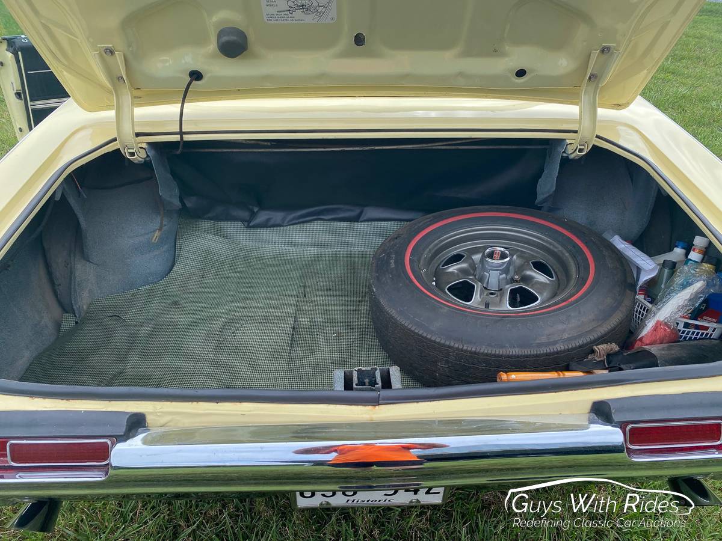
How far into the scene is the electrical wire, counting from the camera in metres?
1.65m
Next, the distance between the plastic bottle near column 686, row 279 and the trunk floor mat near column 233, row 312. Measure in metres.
1.24m
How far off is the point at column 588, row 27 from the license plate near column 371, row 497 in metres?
1.15m
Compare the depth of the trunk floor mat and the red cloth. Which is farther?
the trunk floor mat
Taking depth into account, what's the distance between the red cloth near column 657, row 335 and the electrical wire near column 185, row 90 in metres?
1.26m
